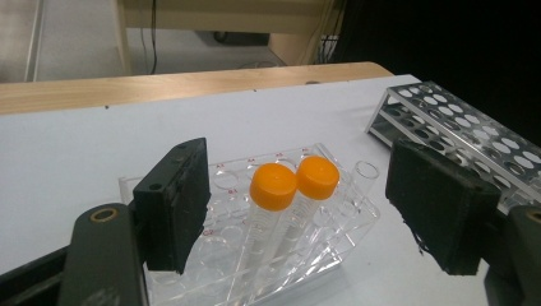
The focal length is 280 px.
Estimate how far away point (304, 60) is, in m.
1.937
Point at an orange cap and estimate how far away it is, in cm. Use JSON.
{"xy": [273, 186], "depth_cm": 12.3}
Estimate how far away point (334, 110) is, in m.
0.429
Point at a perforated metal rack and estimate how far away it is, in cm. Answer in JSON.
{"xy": [421, 114], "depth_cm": 32.5}
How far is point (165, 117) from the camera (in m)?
0.332
